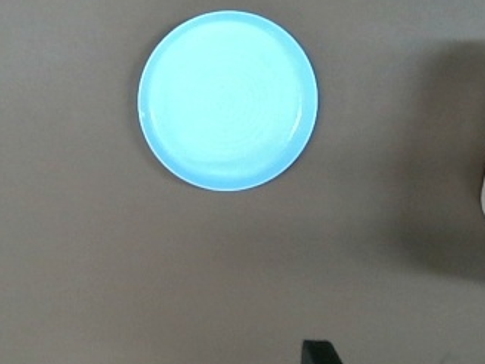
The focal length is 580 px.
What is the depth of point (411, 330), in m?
0.642
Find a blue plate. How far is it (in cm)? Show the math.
Position in the image: (229, 99)
Endpoints: (164, 37), (292, 165)
Span in pixels = sqrt((292 - 164)^2 + (165 - 37)^2) = 181 px
Actual span: about 18.8 cm
Depth = focal length * actual span / span in pixels = 580 * 18.8 / 181 = 60.2 cm
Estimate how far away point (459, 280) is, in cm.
63.5
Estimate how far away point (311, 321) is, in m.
0.641
